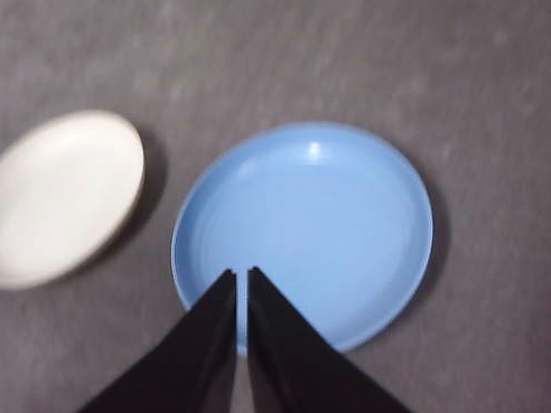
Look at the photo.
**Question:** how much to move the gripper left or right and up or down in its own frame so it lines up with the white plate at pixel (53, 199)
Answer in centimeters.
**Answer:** left: 18.8 centimeters, down: 14.6 centimeters

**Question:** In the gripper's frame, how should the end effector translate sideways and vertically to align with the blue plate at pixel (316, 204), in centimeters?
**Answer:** right: 6.2 centimeters, down: 10.6 centimeters

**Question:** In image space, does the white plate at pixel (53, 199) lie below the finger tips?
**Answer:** no

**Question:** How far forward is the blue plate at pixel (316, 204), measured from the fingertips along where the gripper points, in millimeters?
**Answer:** ~264 millimeters

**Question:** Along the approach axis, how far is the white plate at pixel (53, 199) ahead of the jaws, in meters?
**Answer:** ~0.359 meters

